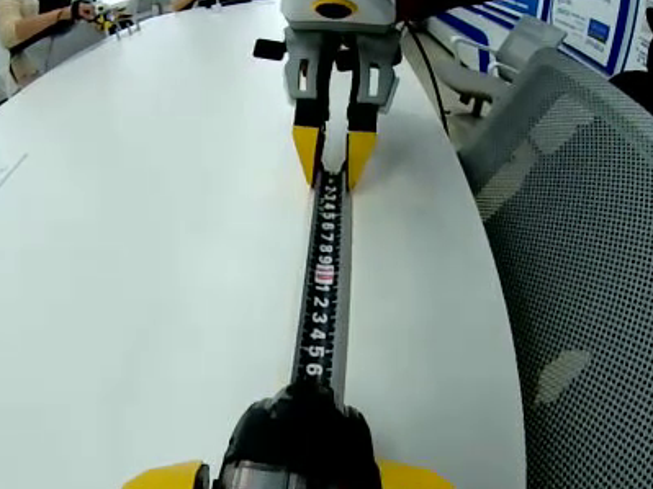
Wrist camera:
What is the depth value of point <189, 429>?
0.147 m
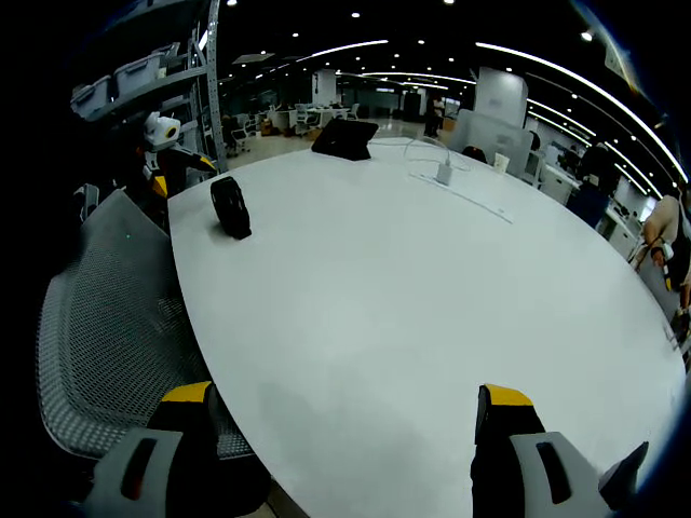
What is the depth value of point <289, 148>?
2.908 m
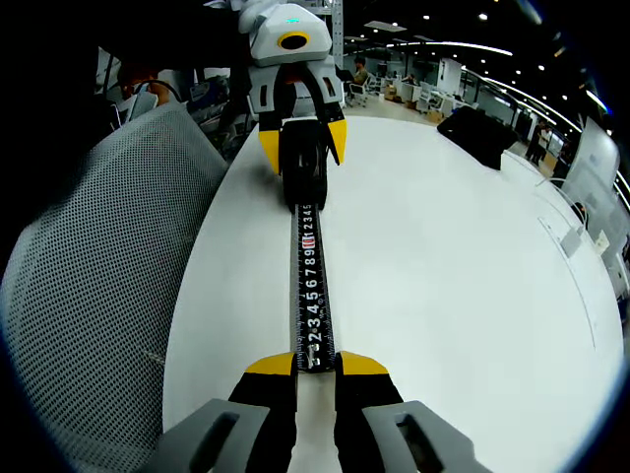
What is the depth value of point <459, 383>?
0.101 m
